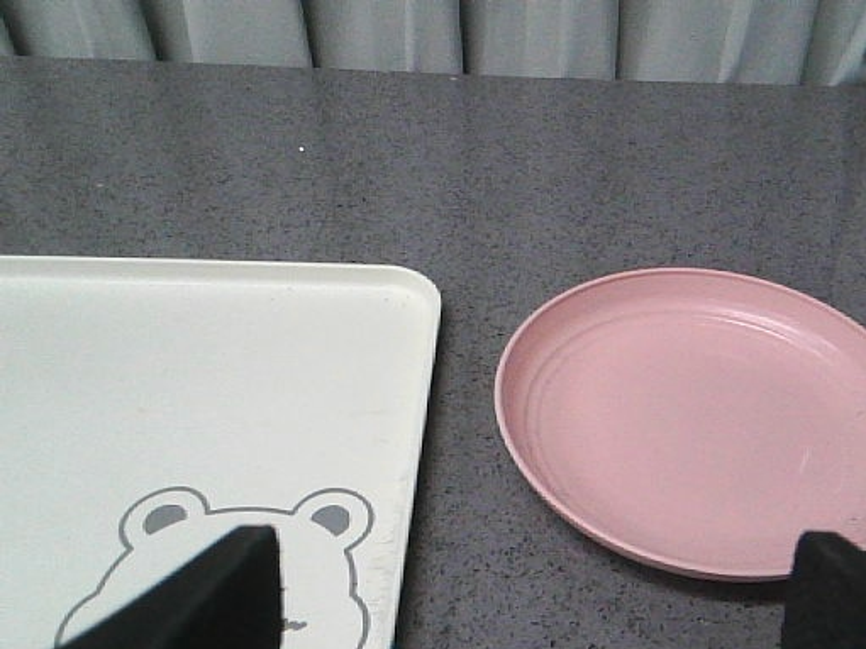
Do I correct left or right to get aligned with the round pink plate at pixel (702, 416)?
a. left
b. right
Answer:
b
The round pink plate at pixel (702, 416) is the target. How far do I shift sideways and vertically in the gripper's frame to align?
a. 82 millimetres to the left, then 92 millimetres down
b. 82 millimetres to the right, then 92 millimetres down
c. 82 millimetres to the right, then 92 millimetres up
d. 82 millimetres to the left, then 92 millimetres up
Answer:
b
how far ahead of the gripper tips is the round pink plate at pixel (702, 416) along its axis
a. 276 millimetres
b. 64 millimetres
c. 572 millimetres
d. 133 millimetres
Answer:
a
